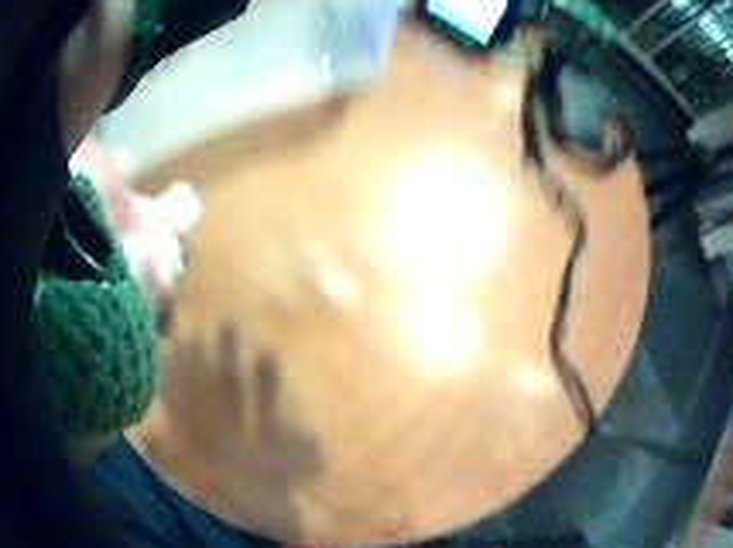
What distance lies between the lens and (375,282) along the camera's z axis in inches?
8.51

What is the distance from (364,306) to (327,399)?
0.076 meters

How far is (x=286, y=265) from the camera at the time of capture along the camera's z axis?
8.42 inches

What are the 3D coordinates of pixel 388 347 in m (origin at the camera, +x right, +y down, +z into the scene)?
(0.015, 0.055, 0.207)

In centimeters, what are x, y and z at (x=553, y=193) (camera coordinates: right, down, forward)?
(19.4, -8.8, 24.4)

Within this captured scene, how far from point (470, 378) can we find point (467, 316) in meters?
0.051

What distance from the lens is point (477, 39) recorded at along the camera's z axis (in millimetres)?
243

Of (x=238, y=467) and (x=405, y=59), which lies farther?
(x=405, y=59)

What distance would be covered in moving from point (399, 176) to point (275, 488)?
281mm

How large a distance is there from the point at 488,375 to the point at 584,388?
117 mm

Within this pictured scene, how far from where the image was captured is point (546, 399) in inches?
8.06

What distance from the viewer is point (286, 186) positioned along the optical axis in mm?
224

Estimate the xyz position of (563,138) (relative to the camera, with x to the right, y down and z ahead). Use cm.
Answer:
(21.2, -15.7, 23.5)

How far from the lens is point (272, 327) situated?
20.4 centimetres

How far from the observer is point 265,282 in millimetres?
210

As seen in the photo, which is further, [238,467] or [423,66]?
[423,66]

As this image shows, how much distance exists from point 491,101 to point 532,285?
8.47 inches

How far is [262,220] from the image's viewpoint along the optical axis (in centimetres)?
21.9

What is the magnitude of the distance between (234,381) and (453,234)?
21.4 cm

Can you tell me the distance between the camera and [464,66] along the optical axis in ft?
0.859
